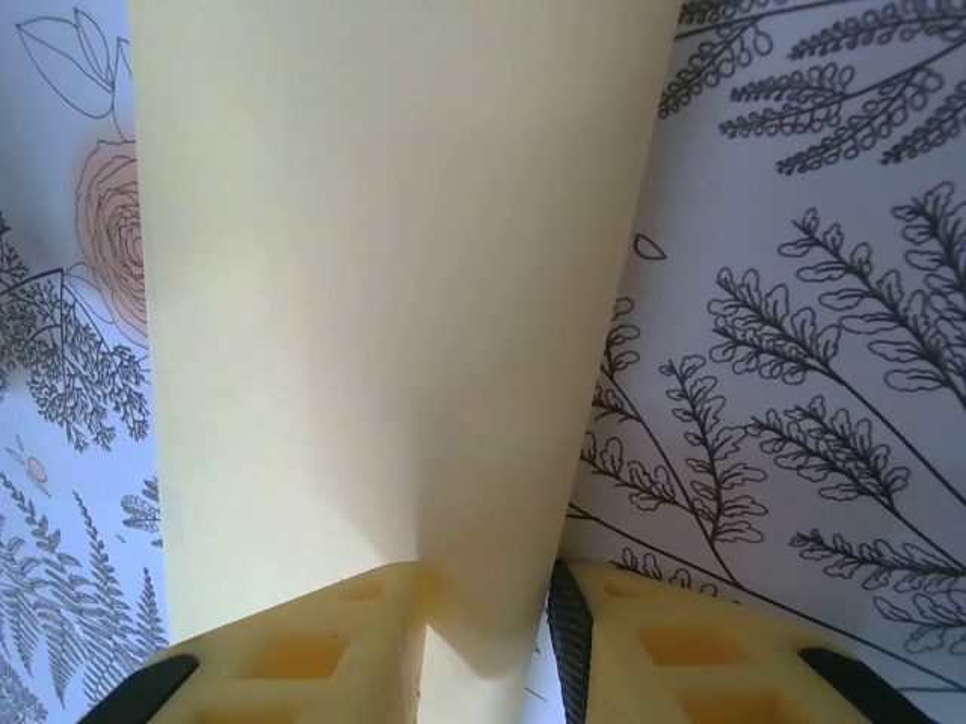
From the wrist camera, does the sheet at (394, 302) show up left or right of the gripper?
Left.
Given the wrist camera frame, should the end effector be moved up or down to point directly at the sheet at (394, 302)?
Up.
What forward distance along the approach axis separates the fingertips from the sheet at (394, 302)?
0.012 metres.
